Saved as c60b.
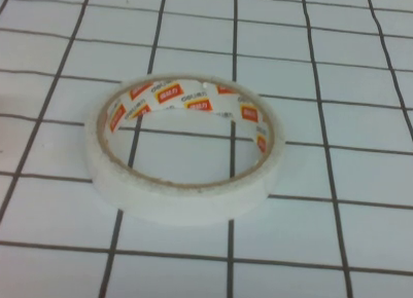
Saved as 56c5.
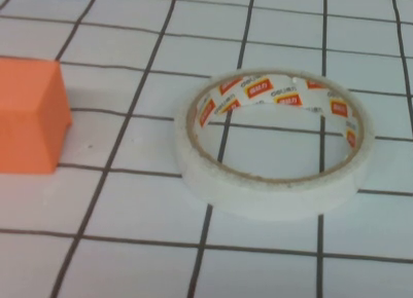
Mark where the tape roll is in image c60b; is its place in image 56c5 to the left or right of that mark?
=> Right
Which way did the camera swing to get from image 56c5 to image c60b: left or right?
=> Right
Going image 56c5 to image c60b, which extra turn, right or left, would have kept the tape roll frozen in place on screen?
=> Left
